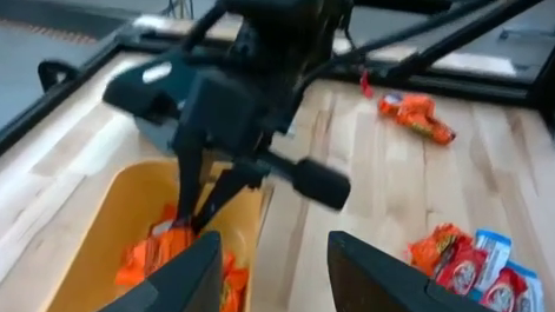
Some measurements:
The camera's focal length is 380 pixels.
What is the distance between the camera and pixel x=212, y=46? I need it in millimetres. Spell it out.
seven hundred eighteen millimetres
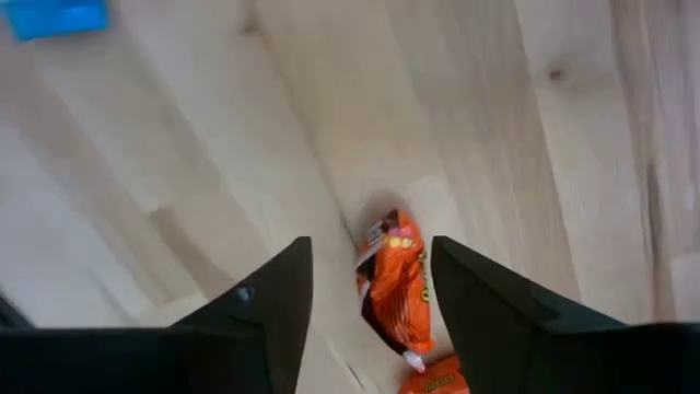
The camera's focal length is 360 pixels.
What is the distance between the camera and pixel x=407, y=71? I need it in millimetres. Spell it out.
one hundred forty-one millimetres
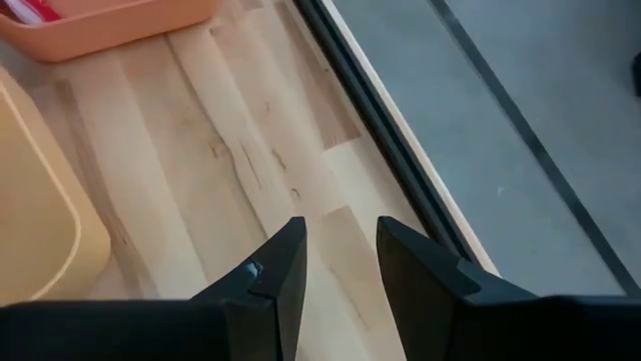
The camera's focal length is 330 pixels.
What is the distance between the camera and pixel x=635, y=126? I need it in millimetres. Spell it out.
one thousand five hundred thirty-three millimetres
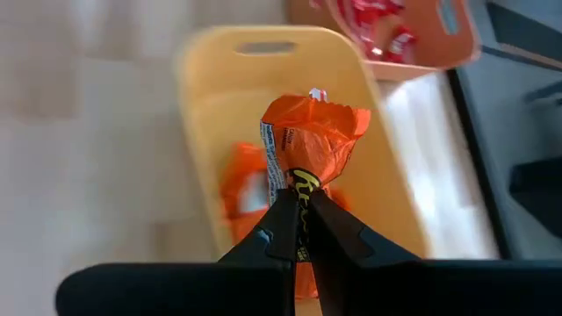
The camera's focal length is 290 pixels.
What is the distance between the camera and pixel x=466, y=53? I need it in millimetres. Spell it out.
three hundred nineteen millimetres
